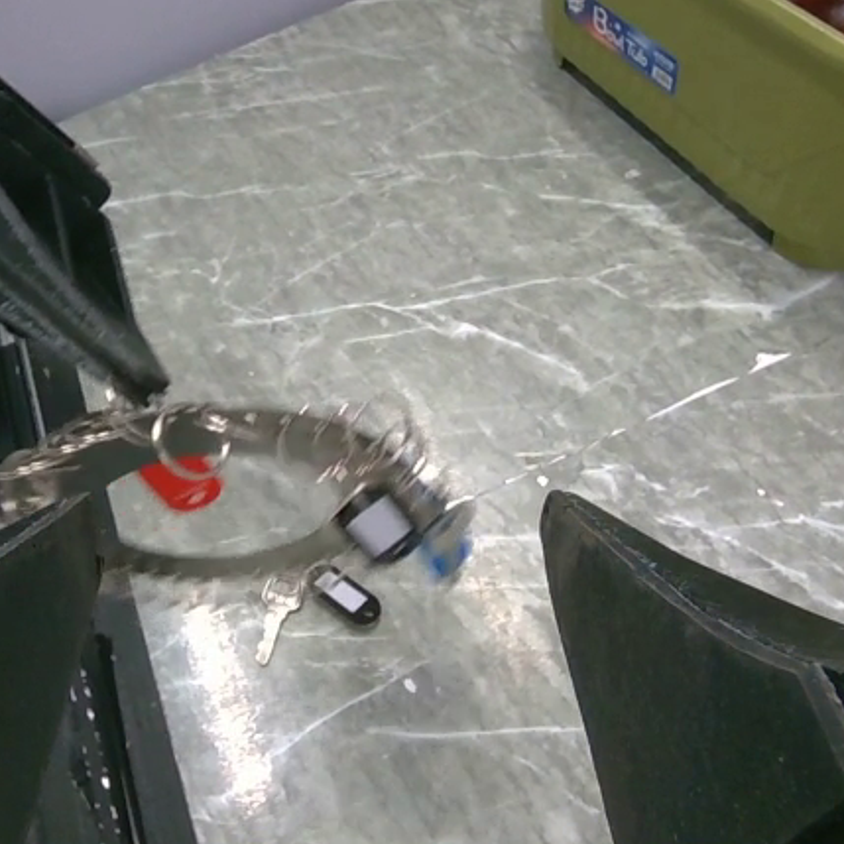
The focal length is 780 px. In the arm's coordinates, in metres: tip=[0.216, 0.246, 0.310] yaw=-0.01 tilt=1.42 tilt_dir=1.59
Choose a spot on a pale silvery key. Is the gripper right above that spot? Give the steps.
Pale silvery key: pixel (272, 620)
Where the gripper would land: (435, 742)
Gap right in the picture ≈ -0.090 m
Gap up in the picture ≈ 0.068 m
Picture right, in the arm's axes = (cos(yaw), sin(yaw)) = (cos(-0.01), sin(-0.01)) = (1.000, -0.010)
Picture up, in the arm's axes = (-sin(yaw), cos(yaw)) = (0.010, 1.000)
Move = gap right × picture right + gap up × picture up = -0.090 × (1.000, -0.010) + 0.068 × (0.010, 1.000) = (-0.089, 0.069) m
Goal = tip + move = (0.216, 0.246) + (-0.089, 0.069) = (0.127, 0.315) m
Distance to move = √((-0.089)² + 0.069²) = 0.113 m
Lined up (within 0.02 m)? 0.113 ≥ 0.02, so no
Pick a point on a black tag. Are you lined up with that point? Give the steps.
Black tag: pixel (347, 597)
Where the gripper would land: (435, 742)
Gap right in the picture ≈ -0.046 m
Gap up in the picture ≈ 0.079 m
Picture right, in the arm's axes = (cos(yaw), sin(yaw)) = (cos(-0.01), sin(-0.01)) = (1.000, -0.010)
Picture up, in the arm's axes = (-sin(yaw), cos(yaw)) = (0.010, 1.000)
Move = gap right × picture right + gap up × picture up = -0.046 × (1.000, -0.010) + 0.079 × (0.010, 1.000) = (-0.045, 0.079) m
Goal = tip + move = (0.216, 0.246) + (-0.045, 0.079) = (0.171, 0.325) m
Distance to move = √((-0.045)² + 0.079²) = 0.091 m
Lined up (within 0.02 m)? 0.091 ≥ 0.02, so no
